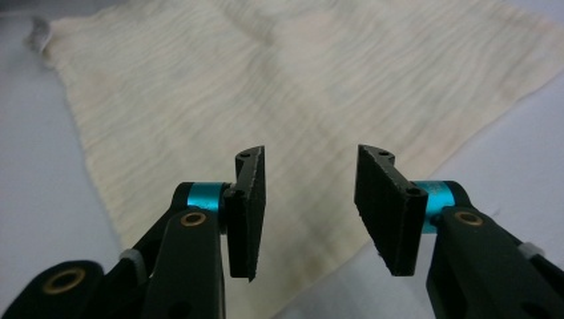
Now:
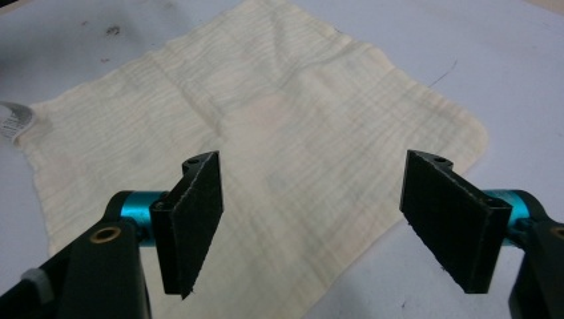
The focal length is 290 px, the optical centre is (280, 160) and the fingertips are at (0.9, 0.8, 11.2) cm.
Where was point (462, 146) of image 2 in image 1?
[548, 52]
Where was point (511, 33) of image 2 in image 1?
out of view
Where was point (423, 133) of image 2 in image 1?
[499, 43]
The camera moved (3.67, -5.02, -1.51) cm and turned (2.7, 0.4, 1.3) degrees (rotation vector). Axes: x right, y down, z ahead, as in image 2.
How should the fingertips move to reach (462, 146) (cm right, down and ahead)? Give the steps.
Match in image 1: (548, 52)
Lens distortion: small
With the camera's turn undone = (548, 52) rotated by (-2.7, -0.4, -1.3) degrees = (538, 62)
Parallax in y = 62 - 146 = -84 px
Pixels from centre = 62 - 160 = -98 px
Depth = (focal length · move down - pixels from centre · move ahead) / parallax = (290 · (-5.02) - (-98) · (-1.51)) / (-84) = (-1455.8 - 147.98) / (-84) = -1603.78 / (-84) = 19.1 cm
Right of the camera ≈ 12.1 cm
Down from the camera ≈ -0.9 cm
Offset = (right, down, depth) - fingertips = (12.1, -0.9, 19.1) - (0.9, 0.8, 11.2) = (11.2, -1.7, 7.9) cm
Is that point where the fingertips would close? no
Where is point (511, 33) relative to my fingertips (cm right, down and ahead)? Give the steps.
Match in image 1: out of view, so can't triangulate
Depth ≈ 24.5 cm
Right of the camera ≈ 19.7 cm
Down from the camera ≈ -10.8 cm
Offset = (right, down, depth) - fingertips = (19.7, -10.8, 24.5) - (0.9, 0.8, 11.2) = (18.8, -11.6, 13.3) cm
Is that point where the fingertips would close? no
